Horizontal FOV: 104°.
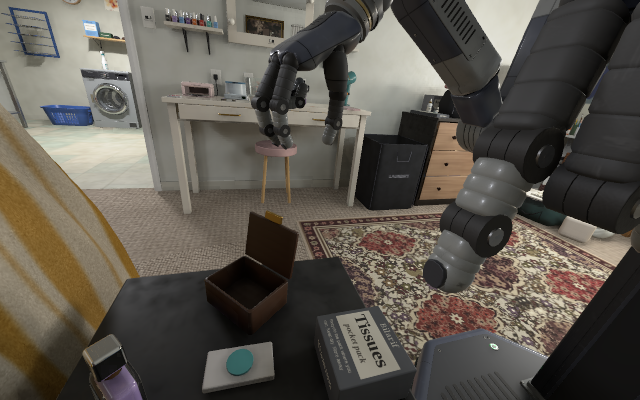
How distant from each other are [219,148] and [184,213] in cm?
61.5

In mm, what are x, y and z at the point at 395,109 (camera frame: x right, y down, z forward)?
(702, -841, 2329)

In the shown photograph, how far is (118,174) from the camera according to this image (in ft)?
7.561

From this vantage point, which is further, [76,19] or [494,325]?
[76,19]

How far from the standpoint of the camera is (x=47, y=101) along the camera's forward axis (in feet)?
13.595

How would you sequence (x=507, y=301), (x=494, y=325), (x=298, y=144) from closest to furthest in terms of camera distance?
(x=494, y=325) → (x=507, y=301) → (x=298, y=144)

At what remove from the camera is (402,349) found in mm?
259

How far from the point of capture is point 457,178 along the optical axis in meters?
2.203

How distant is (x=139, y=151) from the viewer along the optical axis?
301.8cm

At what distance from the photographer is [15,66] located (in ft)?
12.710

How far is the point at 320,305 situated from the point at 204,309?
0.157m

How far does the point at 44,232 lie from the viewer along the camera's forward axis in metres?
0.322

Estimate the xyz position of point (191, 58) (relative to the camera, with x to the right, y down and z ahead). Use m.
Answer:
(-0.903, -0.995, 1.762)

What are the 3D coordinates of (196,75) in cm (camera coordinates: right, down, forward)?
(-89.2, -89.9, 181.0)

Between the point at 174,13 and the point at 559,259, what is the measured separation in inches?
114.22

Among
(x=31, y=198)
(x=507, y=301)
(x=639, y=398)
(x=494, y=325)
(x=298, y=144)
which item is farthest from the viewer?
(x=298, y=144)

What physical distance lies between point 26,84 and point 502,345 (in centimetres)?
654.4

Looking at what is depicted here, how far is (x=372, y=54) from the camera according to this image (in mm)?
2074

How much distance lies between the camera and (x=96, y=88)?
12.305 feet

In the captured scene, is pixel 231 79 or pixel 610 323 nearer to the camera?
pixel 610 323

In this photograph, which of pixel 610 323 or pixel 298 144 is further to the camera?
pixel 298 144

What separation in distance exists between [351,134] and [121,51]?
4405mm

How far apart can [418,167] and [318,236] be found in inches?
39.76
